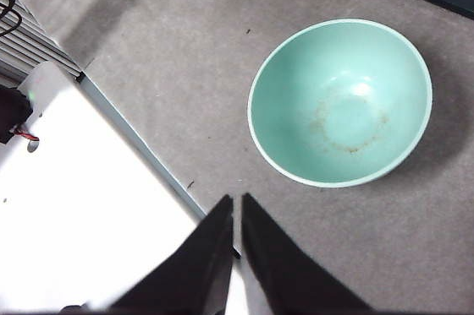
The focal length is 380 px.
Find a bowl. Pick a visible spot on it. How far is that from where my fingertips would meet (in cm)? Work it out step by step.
Where the fingertips would meet: at (238, 206), depth ~ 12.3 cm
Bowl: at (340, 103), depth ~ 30.9 cm
Ahead = object depth - fingertip depth = 30.9 - 12.3 = 18.6 cm
Right of the fingertips ~ 8.4 cm
Down from the fingertips ~ -3.9 cm
Straight-line distance = sqrt(ahead**2 + right**2 + down**2) = sqrt(18.6**2 + 8.4**2 + (-3.9)**2) = 20.8 cm
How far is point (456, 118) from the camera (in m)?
0.269
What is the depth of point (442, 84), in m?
0.281
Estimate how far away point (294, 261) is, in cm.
8.1
